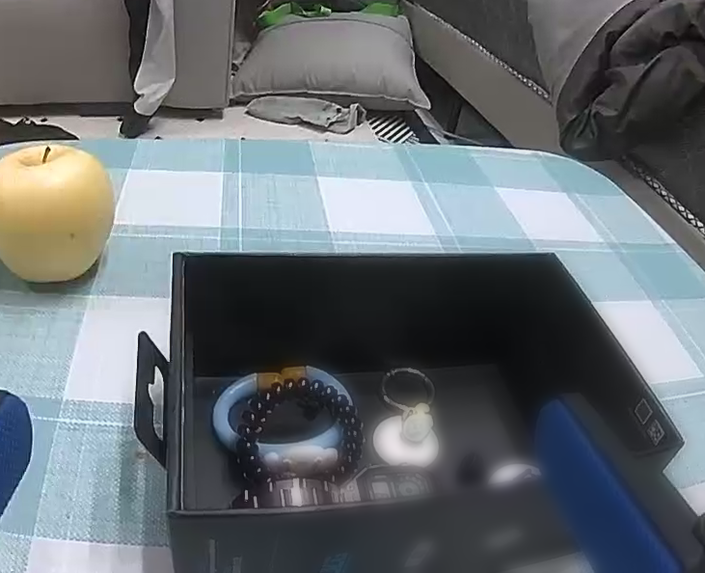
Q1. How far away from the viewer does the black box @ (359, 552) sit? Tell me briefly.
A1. Estimated at 7 inches.

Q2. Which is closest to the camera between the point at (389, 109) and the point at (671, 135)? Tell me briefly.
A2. The point at (671, 135), I think.

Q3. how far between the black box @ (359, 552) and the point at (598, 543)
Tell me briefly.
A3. About 4 inches.

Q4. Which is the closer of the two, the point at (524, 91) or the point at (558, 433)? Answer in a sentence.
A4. That would be the point at (558, 433).

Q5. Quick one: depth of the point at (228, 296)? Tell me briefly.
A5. 9 inches.

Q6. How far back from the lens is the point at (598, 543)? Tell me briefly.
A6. Roughly 3 inches from the viewpoint.

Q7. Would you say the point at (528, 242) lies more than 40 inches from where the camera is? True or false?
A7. False.

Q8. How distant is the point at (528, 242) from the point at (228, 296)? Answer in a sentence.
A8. My estimate is 10 inches.

